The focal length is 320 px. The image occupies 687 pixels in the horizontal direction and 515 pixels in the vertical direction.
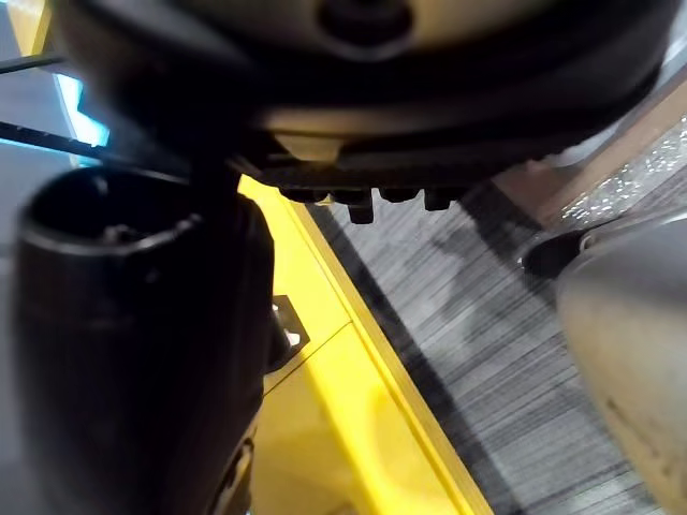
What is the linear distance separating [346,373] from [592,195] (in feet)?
1.771

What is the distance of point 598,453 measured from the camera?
57.5 centimetres

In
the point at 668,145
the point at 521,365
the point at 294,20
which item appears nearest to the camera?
the point at 294,20

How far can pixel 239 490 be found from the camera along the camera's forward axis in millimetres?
82

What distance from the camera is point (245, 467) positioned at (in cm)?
7.5

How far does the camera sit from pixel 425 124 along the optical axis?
0.211 ft

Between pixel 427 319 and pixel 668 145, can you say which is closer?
pixel 668 145

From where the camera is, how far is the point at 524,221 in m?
0.633

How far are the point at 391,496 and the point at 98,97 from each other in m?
0.651

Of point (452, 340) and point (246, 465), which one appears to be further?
point (452, 340)

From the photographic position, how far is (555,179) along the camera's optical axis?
0.432m

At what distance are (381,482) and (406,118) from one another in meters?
0.634

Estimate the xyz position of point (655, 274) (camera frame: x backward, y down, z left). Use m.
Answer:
(-0.113, 0.003, -0.106)

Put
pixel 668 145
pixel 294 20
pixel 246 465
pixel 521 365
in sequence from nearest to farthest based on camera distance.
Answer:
1. pixel 294 20
2. pixel 246 465
3. pixel 668 145
4. pixel 521 365

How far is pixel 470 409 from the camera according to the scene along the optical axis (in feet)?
2.304

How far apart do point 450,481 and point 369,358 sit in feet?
0.698

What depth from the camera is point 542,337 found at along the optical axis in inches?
24.49

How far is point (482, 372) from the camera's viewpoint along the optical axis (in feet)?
2.249

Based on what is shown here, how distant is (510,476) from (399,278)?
1.515ft

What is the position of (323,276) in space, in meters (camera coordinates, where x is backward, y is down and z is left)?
(-0.628, 0.023, 0.053)

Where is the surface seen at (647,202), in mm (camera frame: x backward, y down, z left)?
(-531, -103, -486)

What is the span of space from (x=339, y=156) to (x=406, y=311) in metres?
0.742

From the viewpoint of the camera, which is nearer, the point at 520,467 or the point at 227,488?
the point at 227,488
